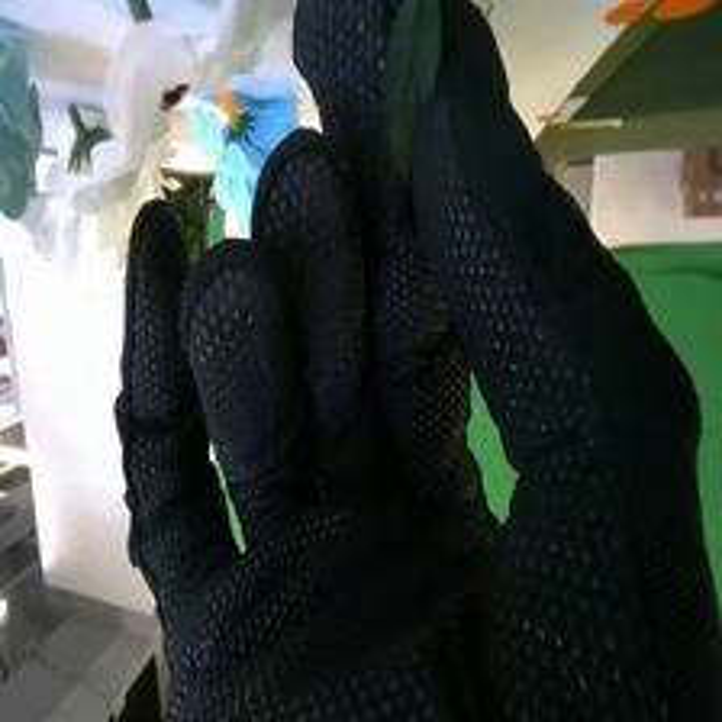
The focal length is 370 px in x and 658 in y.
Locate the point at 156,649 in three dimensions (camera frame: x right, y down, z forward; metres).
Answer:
(-1.772, 1.396, 3.079)

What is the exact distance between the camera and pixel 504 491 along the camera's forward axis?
845mm

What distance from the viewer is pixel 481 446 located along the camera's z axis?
85.4cm

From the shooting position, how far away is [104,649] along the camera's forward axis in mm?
3106

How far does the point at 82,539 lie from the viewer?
294.7 centimetres

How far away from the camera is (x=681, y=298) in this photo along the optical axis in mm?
735

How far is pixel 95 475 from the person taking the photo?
284.6 cm

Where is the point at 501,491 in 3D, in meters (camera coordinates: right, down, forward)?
(0.319, 0.174, 0.847)

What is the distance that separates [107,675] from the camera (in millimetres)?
2971

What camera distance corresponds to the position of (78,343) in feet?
8.882

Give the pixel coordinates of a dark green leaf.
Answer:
[414, 82]
